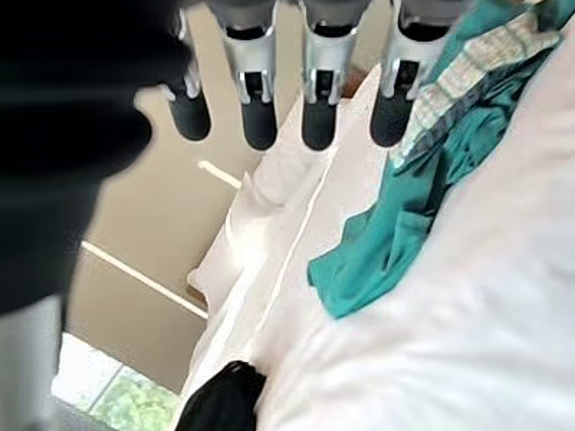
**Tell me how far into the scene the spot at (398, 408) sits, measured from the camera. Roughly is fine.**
33 cm

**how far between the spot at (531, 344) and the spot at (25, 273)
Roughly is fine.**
29 cm

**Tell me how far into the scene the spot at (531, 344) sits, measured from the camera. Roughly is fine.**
28 cm

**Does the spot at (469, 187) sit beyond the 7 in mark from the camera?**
Yes

